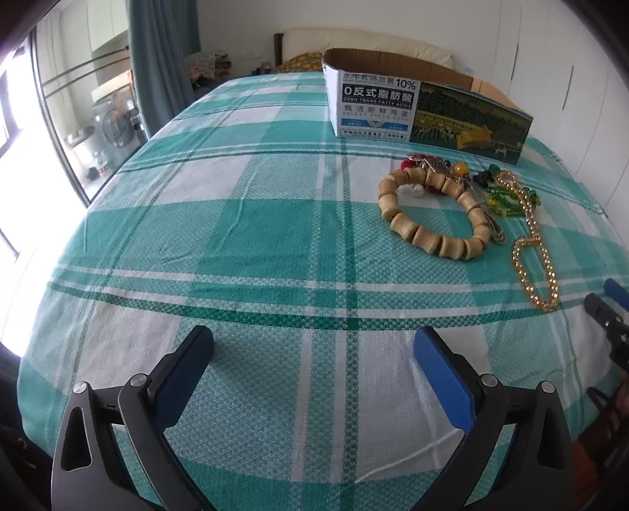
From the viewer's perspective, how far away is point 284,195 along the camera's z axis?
0.18m

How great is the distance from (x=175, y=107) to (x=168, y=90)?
0.520 feet

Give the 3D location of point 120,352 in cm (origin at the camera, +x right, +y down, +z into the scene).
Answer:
(-11.2, 5.4, 10.2)

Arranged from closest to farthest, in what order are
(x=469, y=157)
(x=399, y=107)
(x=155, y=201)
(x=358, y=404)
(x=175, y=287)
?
(x=358, y=404), (x=175, y=287), (x=155, y=201), (x=399, y=107), (x=469, y=157)

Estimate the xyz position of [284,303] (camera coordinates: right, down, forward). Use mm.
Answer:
(-14, 22, 125)

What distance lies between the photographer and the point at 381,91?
0.20m

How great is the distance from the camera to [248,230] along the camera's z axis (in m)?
0.16

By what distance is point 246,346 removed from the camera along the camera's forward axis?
0.11 metres

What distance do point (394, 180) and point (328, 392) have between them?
14.9cm

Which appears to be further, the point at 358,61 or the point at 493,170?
the point at 358,61

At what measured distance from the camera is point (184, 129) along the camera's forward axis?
11.86 inches

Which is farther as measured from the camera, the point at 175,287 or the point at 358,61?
the point at 358,61

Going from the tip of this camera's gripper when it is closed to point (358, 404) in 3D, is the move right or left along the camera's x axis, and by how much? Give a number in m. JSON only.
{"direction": "right", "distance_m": 0.021}

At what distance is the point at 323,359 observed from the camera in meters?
0.11

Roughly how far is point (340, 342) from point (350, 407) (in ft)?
0.11

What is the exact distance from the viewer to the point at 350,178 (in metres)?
0.20

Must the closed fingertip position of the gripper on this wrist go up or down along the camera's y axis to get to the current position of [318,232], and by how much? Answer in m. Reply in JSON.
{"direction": "up", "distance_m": 0.053}

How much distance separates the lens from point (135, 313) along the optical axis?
0.12 meters

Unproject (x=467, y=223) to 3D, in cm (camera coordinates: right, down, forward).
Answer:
(12.3, -2.9, 16.4)

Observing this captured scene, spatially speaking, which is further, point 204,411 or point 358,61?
point 358,61

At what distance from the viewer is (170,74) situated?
1.10 meters

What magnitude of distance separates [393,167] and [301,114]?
0.17m

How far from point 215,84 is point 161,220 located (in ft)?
7.55

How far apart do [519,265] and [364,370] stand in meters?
0.14

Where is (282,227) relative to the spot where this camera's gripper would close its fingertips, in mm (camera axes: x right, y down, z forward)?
(-19, -57, 29)

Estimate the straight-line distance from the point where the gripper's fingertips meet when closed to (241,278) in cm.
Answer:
4.8

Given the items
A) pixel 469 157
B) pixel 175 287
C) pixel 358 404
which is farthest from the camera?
pixel 469 157
